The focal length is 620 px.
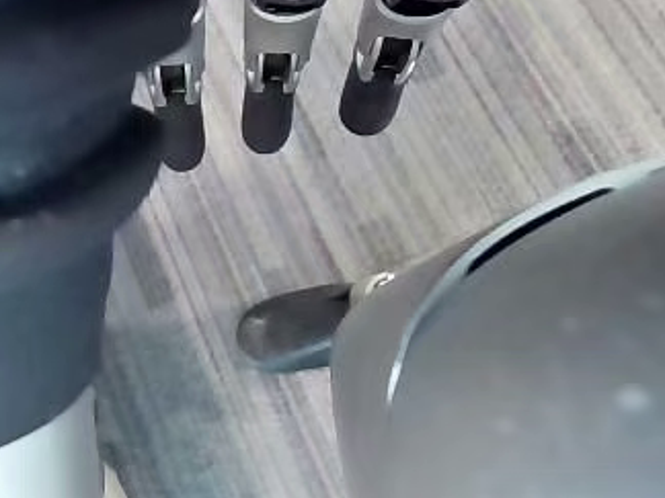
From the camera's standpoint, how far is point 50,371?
0.062m

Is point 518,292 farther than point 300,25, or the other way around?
point 300,25

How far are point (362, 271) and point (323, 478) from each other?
169 millimetres

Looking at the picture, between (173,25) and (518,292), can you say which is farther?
(518,292)

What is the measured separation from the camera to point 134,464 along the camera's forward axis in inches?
20.77

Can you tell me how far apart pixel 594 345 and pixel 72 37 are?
8.0 centimetres

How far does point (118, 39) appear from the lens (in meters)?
0.051

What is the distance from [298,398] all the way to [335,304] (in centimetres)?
8.4

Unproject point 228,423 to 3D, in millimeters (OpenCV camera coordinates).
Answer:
(-88, 146, 534)

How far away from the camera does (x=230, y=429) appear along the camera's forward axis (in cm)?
53.4

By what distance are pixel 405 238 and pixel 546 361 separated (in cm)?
45.3

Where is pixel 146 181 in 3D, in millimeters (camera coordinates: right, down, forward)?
(-20, -7, 64)

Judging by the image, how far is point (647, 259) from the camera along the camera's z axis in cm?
9.7

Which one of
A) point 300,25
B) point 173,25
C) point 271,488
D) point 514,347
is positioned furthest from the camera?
point 271,488

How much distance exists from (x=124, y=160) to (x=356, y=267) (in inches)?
19.26

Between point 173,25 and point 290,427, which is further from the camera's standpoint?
point 290,427

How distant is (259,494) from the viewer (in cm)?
53.1

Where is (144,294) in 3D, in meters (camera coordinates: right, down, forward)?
(-0.166, 0.042, 0.541)

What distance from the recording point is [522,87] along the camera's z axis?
56.9 centimetres

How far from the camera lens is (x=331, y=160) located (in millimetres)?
557

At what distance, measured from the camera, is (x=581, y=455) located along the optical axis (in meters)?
0.093

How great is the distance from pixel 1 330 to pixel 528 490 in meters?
0.076

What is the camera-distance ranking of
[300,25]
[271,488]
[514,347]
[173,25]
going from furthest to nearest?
1. [271,488]
2. [300,25]
3. [514,347]
4. [173,25]
